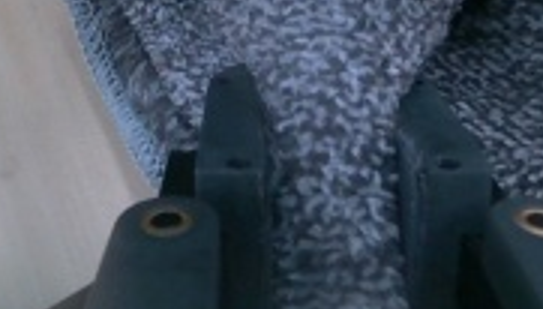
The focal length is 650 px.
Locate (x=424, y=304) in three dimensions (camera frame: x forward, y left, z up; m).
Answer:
(0.079, -0.018, -0.017)

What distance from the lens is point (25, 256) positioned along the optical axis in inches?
6.29

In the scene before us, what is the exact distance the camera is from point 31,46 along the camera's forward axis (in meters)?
0.176

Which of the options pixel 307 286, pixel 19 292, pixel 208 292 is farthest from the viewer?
pixel 19 292

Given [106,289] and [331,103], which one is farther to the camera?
[331,103]

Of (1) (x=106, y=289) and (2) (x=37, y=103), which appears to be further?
(2) (x=37, y=103)

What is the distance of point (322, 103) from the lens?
3.49 inches

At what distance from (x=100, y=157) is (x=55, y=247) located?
24mm

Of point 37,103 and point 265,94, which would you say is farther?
point 37,103

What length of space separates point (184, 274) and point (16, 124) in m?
0.123

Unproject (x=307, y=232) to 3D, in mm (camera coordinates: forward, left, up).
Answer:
(84, -4, -10)

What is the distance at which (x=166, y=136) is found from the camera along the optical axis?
112 millimetres

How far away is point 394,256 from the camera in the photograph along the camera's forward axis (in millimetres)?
83

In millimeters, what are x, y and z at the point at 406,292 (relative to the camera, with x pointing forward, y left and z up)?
(82, -16, -16)

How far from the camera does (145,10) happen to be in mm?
118

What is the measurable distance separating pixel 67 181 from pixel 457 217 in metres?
0.113

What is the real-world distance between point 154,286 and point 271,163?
29 mm

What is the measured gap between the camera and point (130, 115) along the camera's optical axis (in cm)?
12.7

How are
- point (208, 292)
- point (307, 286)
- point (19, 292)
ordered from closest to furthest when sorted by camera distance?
point (208, 292) < point (307, 286) < point (19, 292)

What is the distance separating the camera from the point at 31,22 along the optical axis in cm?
17.8

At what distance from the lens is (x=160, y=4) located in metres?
0.116
